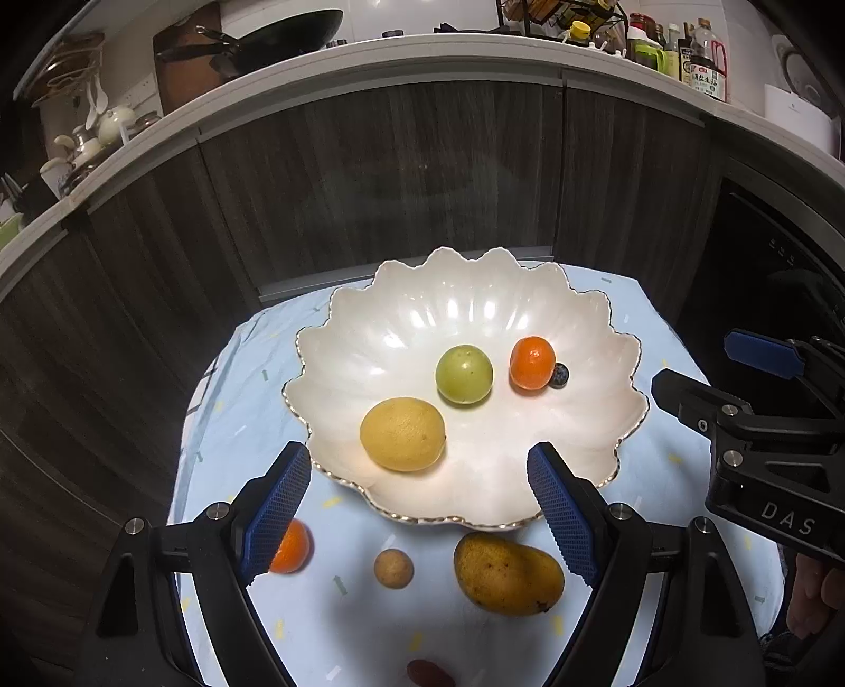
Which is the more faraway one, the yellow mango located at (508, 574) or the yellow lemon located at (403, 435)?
The yellow lemon
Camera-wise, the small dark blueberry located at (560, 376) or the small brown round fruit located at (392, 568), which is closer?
The small brown round fruit
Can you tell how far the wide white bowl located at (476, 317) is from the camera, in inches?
13.2in
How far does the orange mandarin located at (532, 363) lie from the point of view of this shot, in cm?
25.1cm
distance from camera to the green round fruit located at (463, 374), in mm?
251mm
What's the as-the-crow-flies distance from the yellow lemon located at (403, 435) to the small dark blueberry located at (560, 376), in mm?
151mm
